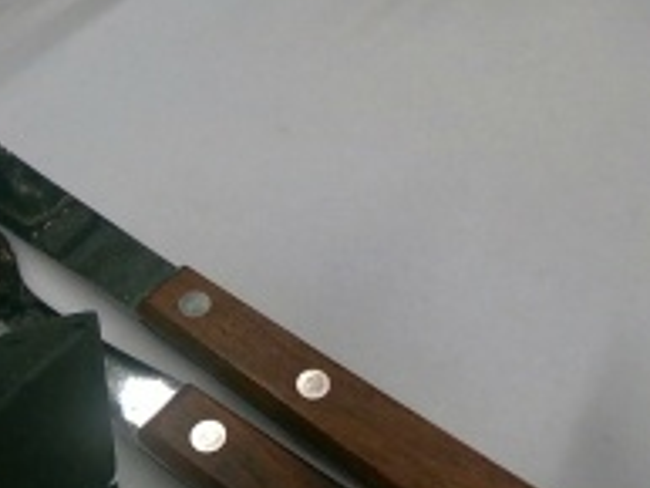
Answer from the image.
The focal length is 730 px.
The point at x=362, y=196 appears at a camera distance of 17 centimetres.
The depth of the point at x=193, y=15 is 21 centimetres.
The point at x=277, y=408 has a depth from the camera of 13 centimetres.
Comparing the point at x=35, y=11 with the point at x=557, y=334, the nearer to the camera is the point at x=557, y=334.
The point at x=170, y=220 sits 16 centimetres from the camera.
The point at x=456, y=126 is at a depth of 18 centimetres.
